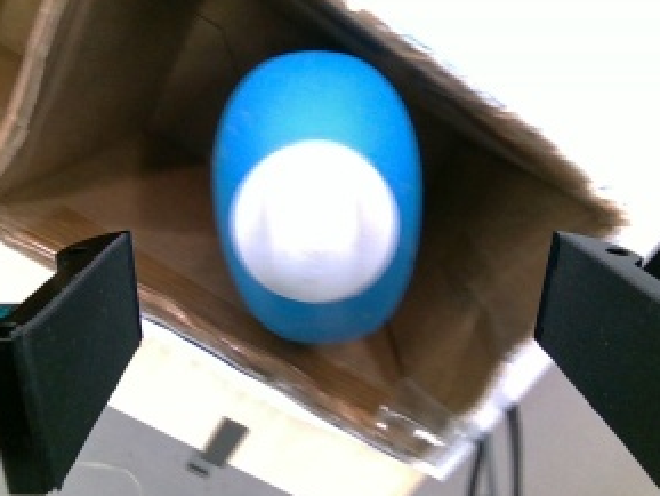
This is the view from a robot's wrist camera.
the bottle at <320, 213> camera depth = 0.110 m
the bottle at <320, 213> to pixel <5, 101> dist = 0.169 m
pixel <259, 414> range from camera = 0.369 m
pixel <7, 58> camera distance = 0.241 m
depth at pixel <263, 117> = 0.115 m
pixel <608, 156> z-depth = 0.295 m
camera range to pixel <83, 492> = 0.405 m
